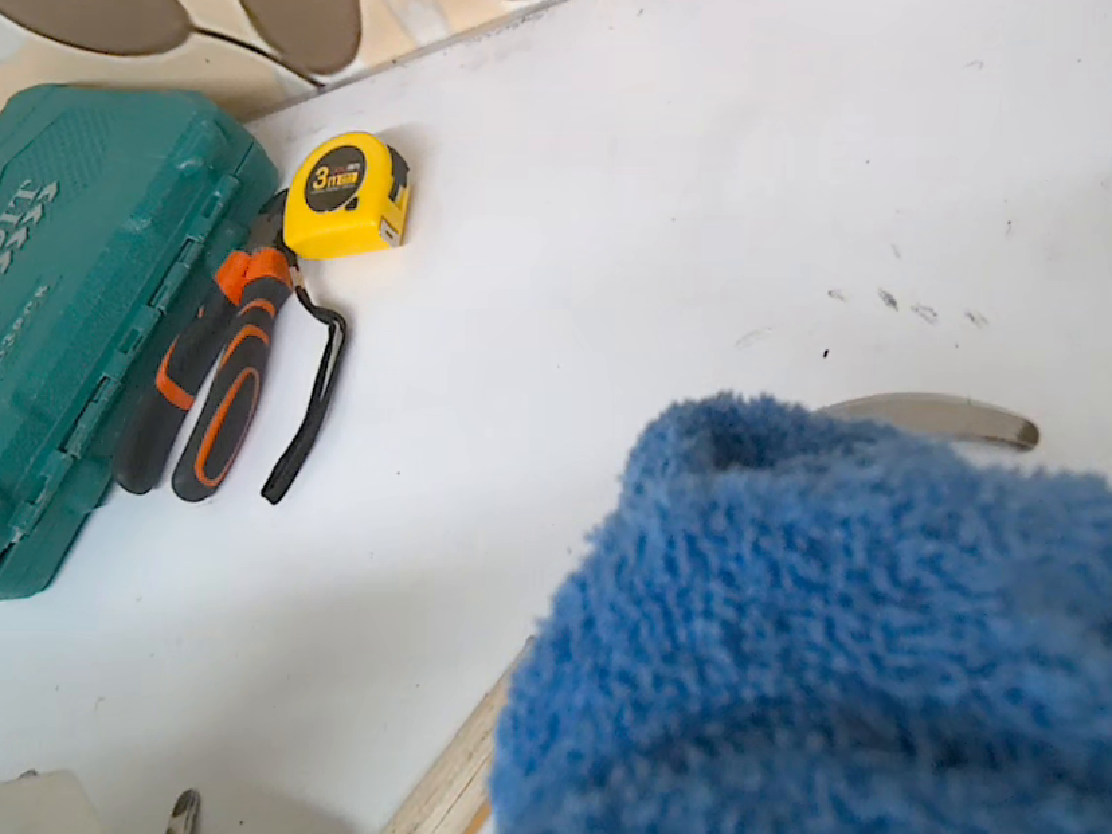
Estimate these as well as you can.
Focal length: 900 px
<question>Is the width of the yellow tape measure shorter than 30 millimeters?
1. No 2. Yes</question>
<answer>1</answer>
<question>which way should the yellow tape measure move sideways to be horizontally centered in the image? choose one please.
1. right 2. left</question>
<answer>1</answer>
